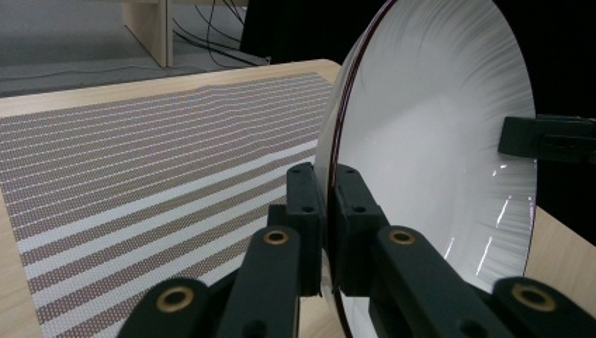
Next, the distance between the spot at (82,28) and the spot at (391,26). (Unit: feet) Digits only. 7.0
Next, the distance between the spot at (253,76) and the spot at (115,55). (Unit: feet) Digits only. 4.9
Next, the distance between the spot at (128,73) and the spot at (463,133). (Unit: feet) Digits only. 5.5
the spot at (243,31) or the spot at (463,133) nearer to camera spot at (463,133)
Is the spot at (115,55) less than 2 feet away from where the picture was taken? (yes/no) No
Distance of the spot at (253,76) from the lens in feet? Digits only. 1.6
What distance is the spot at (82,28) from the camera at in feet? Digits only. 5.6
